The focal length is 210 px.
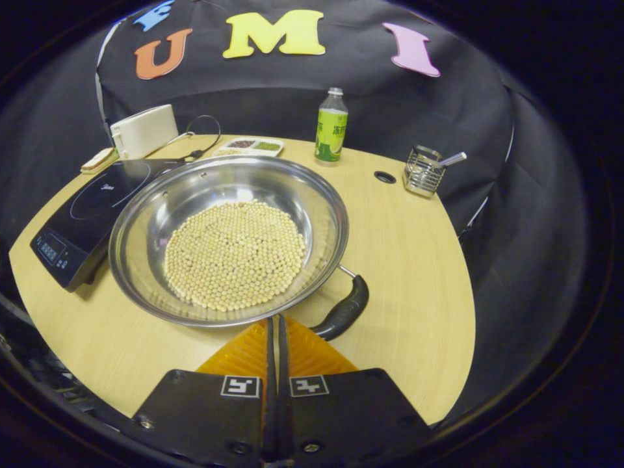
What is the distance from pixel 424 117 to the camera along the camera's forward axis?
0.537m

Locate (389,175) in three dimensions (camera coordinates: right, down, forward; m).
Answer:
(0.198, -0.162, 0.481)

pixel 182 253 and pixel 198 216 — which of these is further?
pixel 198 216

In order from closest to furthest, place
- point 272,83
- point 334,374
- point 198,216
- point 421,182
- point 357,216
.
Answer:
point 334,374
point 198,216
point 357,216
point 421,182
point 272,83

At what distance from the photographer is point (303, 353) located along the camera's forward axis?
0.098 meters

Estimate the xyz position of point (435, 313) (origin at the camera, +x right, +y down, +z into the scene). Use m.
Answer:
(0.176, 0.118, 0.230)

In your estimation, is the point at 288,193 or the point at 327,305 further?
the point at 288,193

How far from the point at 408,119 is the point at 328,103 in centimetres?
38.4

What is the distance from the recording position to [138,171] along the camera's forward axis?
299mm

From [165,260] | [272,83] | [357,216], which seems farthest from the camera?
[272,83]

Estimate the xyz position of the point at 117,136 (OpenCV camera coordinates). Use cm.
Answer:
(-51.2, -32.2, 31.9)

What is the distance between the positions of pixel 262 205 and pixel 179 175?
13.8 cm

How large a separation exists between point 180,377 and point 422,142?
2.769ft

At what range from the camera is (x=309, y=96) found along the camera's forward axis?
0.558 m

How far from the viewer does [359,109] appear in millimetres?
571

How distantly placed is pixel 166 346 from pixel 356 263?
10.37 inches

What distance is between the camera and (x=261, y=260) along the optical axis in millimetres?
240

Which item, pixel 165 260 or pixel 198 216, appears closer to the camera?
pixel 165 260

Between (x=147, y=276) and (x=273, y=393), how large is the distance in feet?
0.686

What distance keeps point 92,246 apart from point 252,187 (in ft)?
0.861

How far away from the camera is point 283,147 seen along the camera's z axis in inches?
20.95

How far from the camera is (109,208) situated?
21.4 cm

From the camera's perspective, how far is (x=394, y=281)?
0.263 meters
